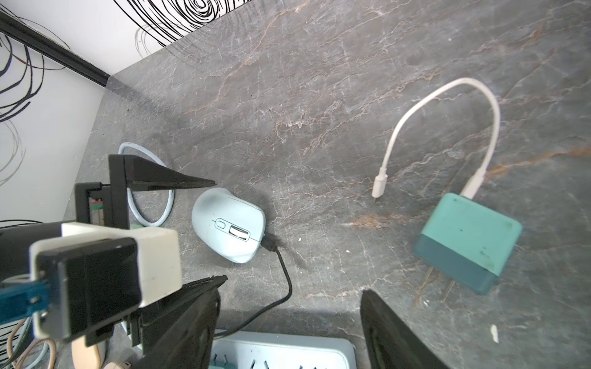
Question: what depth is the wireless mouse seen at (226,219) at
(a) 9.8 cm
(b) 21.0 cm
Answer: b

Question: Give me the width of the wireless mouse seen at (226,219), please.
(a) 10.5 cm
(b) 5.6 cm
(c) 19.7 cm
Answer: b

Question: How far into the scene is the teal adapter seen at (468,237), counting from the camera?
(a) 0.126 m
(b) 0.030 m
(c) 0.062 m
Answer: a

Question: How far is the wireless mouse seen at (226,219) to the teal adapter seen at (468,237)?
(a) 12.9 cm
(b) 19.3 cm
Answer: b

